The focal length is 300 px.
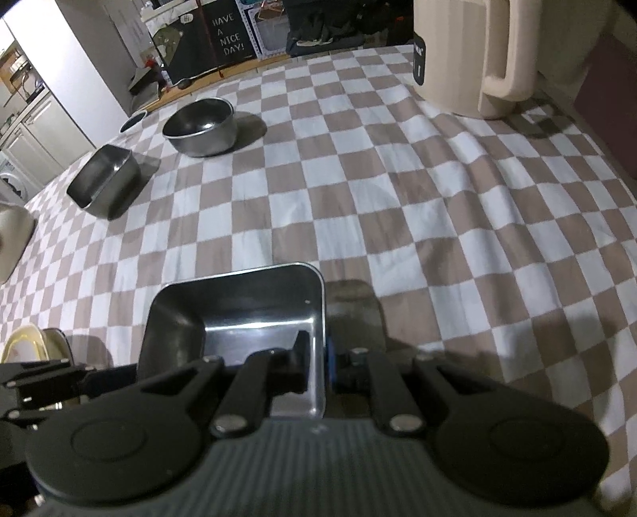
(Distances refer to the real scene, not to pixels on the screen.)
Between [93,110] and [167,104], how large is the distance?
1.983 feet

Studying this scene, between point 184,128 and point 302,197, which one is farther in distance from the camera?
point 184,128

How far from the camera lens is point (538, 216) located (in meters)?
0.212

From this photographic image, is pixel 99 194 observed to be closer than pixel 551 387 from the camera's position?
No

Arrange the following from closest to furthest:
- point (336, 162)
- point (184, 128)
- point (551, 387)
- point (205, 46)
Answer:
1. point (551, 387)
2. point (336, 162)
3. point (184, 128)
4. point (205, 46)

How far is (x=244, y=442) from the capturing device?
0.165 feet

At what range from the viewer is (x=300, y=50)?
1177 mm

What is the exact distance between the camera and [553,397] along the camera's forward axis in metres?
0.148

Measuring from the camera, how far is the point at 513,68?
0.171m

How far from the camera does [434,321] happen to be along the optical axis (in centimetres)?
19.5

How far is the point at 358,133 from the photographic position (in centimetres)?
29.8

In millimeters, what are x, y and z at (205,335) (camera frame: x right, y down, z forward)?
(-84, 48, 204)

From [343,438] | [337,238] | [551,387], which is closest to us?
[343,438]

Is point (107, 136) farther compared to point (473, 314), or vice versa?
point (107, 136)

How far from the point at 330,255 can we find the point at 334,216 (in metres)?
0.039

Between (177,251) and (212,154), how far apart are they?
137mm

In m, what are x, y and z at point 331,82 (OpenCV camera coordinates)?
(0.018, -0.267, 0.360)

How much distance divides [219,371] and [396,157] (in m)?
0.259

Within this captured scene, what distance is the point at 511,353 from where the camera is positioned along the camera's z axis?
0.171 m

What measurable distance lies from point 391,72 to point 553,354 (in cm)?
40.5

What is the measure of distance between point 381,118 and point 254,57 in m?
1.828

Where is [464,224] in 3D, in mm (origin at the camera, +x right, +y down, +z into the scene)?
(121, -37, 222)

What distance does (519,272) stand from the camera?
19.5 centimetres
